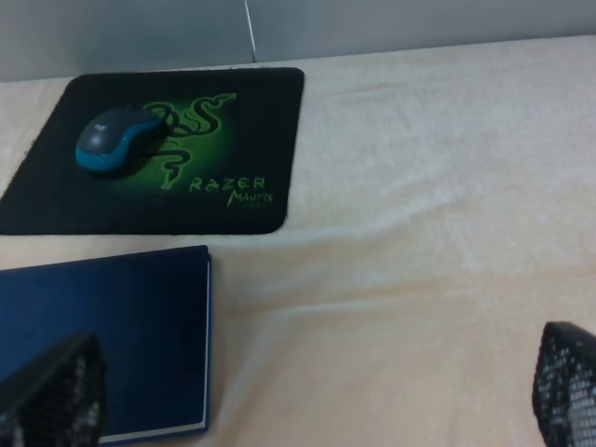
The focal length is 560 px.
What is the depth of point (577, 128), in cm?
54.6
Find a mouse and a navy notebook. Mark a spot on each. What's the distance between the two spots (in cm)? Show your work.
Mouse: pixel (116, 137), depth ≈ 55.4 cm
Navy notebook: pixel (143, 303), depth ≈ 43.2 cm
Gap in the image plane ≈ 15.8 cm
Depth gap = 55.4 - 43.2 = 12.2 cm
Distance = sqrt(gap in the image plane^2 + depth gap^2) = sqrt(15.8^2 + 12.2^2) = 20.0 cm
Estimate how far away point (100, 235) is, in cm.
50.9
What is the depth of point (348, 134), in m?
0.576
